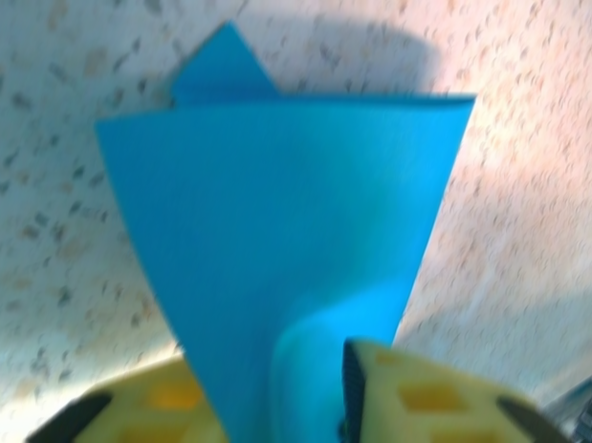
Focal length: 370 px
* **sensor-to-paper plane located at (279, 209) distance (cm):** 8.3
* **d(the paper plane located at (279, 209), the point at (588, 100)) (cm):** 16.6
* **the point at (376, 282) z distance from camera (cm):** 11.6
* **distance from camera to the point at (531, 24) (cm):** 12.2
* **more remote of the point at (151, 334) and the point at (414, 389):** point at (151, 334)
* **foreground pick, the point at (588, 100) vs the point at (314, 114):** point at (314, 114)
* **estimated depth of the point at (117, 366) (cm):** 9.2
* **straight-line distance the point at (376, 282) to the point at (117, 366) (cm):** 7.5
